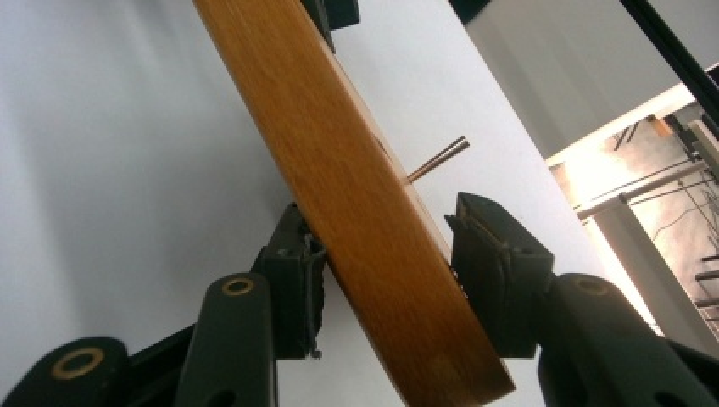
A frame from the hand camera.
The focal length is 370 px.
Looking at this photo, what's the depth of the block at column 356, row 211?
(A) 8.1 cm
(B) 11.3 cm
A
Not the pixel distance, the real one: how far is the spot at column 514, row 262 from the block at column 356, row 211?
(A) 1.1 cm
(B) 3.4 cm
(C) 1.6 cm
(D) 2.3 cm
B
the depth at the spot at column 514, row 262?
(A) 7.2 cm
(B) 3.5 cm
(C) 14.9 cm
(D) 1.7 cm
A
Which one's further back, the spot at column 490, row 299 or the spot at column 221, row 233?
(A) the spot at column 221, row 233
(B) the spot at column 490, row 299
A
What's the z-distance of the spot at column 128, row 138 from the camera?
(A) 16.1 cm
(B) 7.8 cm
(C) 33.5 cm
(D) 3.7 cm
A
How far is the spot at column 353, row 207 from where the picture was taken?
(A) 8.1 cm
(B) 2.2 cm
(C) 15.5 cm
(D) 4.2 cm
A
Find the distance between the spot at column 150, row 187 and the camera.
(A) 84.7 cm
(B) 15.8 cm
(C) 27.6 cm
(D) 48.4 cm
B
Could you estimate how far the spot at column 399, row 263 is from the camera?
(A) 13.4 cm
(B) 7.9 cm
B
